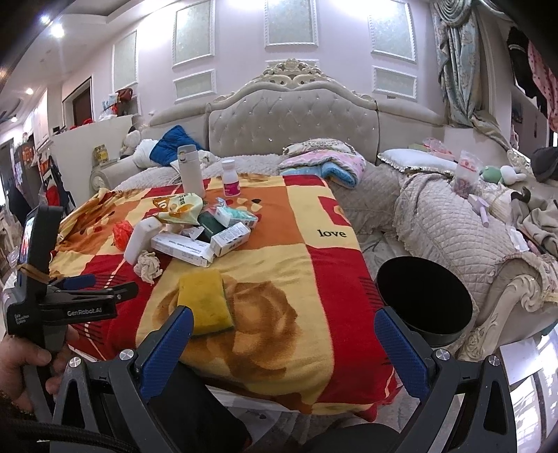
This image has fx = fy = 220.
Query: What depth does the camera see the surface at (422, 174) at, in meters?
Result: 1.117
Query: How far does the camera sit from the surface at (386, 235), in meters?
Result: 1.296
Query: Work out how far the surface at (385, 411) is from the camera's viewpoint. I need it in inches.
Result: 18.7
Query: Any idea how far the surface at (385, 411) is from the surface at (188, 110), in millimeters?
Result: 2494
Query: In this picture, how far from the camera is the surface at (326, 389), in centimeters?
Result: 20.8
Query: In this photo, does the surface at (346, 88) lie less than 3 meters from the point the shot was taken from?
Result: yep
